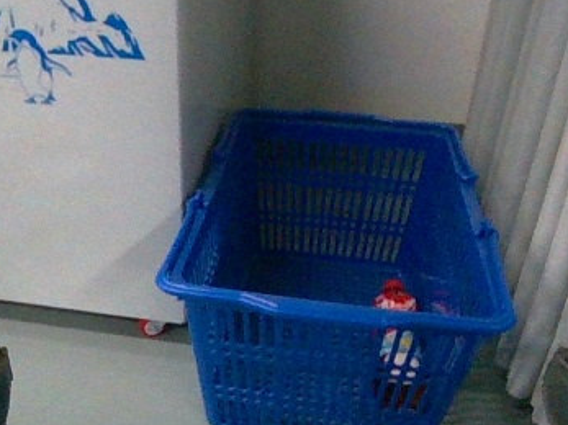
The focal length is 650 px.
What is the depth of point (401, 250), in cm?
100.0
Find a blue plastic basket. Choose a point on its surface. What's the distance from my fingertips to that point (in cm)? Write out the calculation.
Where the fingertips would meet: at (269, 371), depth ≈ 10.0 cm
Blue plastic basket: at (333, 389), depth ≈ 71.2 cm
Ahead = object depth − fingertip depth = 71.2 − 10.0 = 61.2 cm
Right of the fingertips ≈ 11.7 cm
Down from the fingertips ≈ 15.7 cm
Total distance = √(ahead² + right² + down²) = √(61.2² + 11.7² + 15.7²) = 64.3 cm
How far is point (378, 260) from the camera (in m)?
1.05
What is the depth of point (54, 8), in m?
0.67
